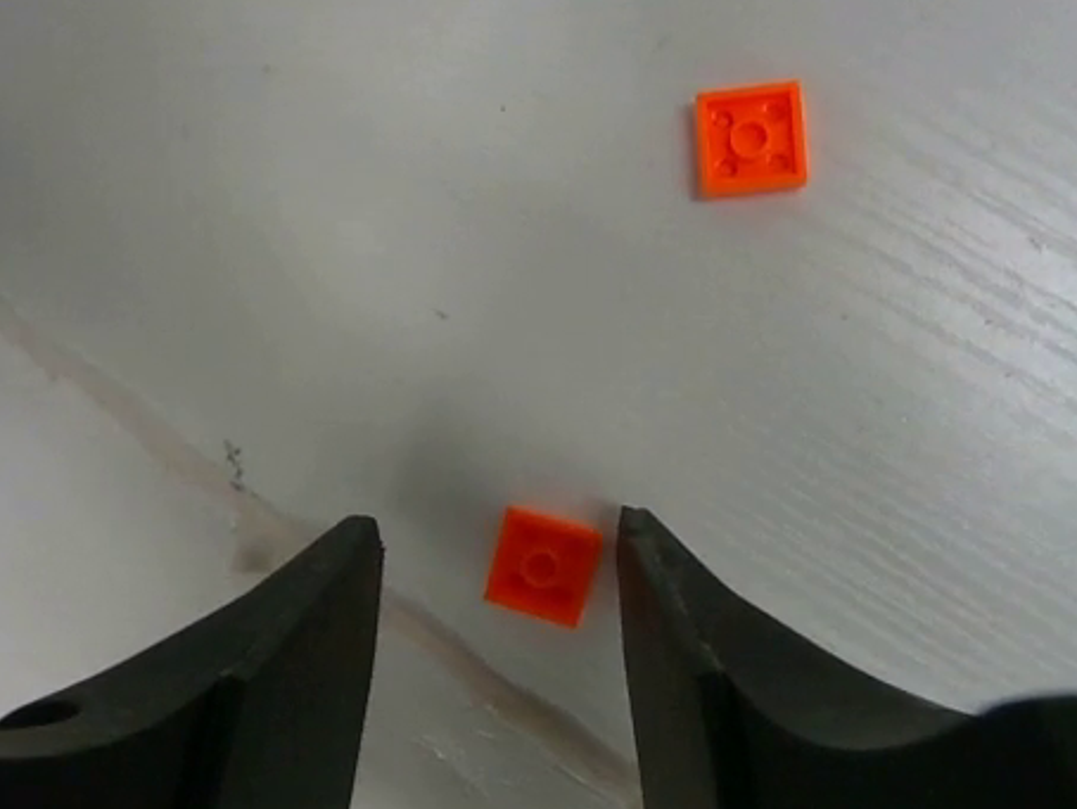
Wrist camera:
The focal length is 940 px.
Viewed in portrait after a clockwise quarter-turn, does the orange lego seen at (750,131) lie toward the bottom or top?
Answer:
bottom
For someone behind the camera facing the same way, is the orange lego seen at (750,131) on their right-hand side?
Answer:
yes
